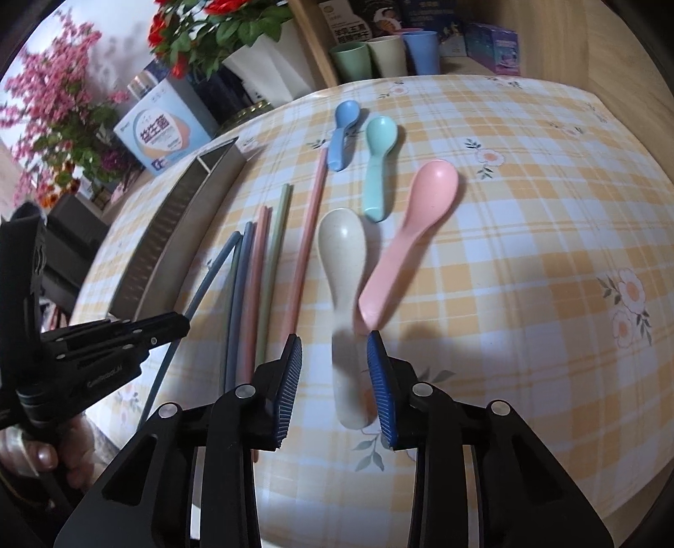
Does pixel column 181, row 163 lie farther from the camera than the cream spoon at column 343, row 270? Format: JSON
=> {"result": true}
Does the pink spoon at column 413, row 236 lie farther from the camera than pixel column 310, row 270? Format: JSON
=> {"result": false}
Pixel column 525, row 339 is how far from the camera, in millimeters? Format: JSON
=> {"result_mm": 119}
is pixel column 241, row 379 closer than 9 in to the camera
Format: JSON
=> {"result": true}
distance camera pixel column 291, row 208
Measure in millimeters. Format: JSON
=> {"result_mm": 245}
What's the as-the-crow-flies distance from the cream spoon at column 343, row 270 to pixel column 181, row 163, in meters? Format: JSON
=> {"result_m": 0.551}
